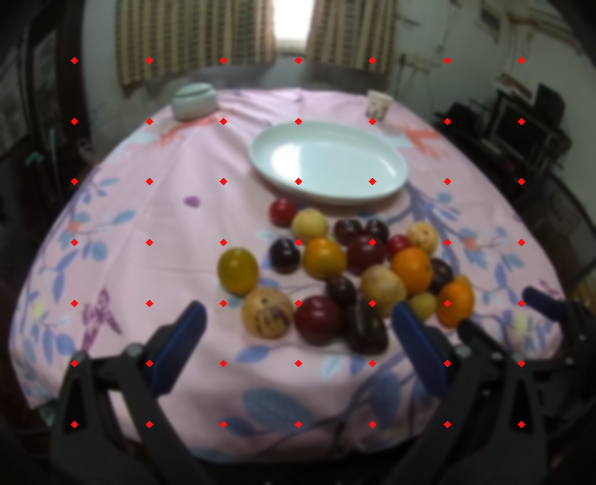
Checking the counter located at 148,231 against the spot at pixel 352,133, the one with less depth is the counter located at 148,231.
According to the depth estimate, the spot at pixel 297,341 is 17.6cm from the camera.
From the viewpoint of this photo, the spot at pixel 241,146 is 39.5cm away.
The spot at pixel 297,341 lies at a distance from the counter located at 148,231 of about 22.1cm.
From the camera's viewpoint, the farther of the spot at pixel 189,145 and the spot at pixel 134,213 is the spot at pixel 189,145.
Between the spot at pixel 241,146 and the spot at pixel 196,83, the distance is 102.6cm.
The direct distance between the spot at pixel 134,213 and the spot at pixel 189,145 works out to 20.5cm.
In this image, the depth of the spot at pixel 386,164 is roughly 36.8cm.
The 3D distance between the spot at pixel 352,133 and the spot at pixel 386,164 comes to 10.6cm.
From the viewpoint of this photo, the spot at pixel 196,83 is 98.7cm away.
